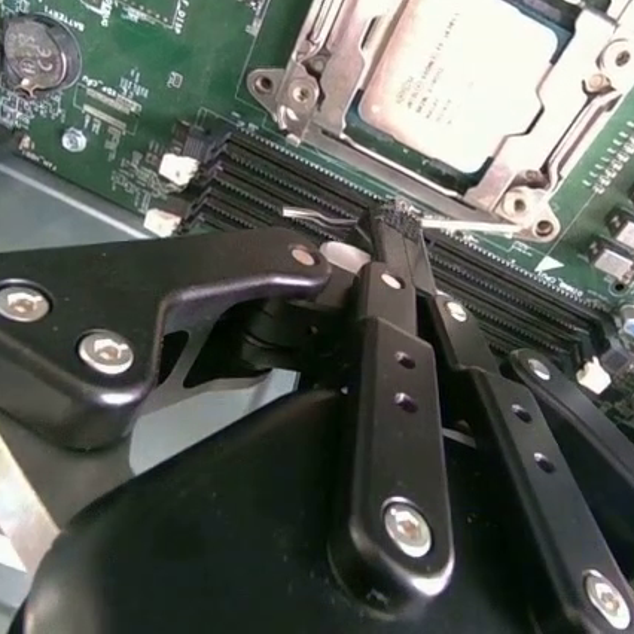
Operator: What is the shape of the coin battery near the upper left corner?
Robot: The coin battery is round and flat, like a disc.
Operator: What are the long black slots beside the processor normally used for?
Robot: They are normally used to hold memory modules.
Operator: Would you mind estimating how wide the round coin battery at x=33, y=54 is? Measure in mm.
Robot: approximately 25 mm
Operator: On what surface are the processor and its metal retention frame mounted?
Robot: A green circuit board
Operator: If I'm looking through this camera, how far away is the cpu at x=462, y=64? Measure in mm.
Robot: approximately 152 mm
